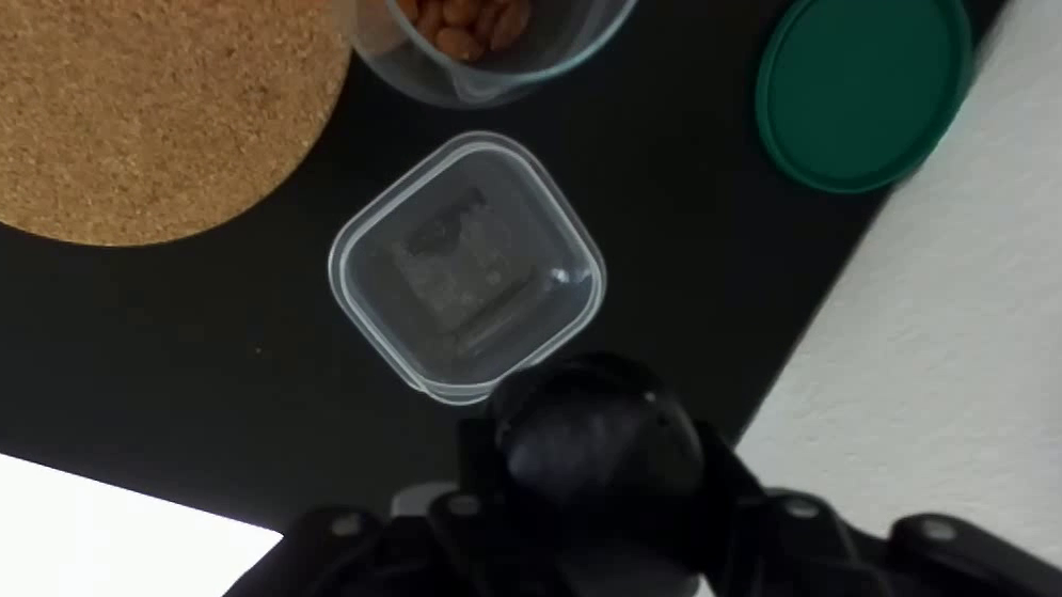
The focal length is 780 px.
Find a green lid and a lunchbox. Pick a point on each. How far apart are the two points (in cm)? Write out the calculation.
Green lid: at (867, 90), depth ≈ 32.3 cm
Lunchbox: at (488, 271), depth ≈ 33.0 cm
Offset across the image ≈ 17.2 cm
Depth offset = 33.0 - 32.3 = 0.7 cm
Straight-line distance = √(offset across the image² + depth offset²) = √(17.2² + 0.7²) = 17.2 cm
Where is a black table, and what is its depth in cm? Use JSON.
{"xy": [73, 331], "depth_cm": 32.0}
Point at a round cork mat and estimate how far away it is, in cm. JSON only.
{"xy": [93, 119], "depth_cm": 28.2}
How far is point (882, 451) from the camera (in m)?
0.323
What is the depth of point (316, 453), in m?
0.359
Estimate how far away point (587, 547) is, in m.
0.138
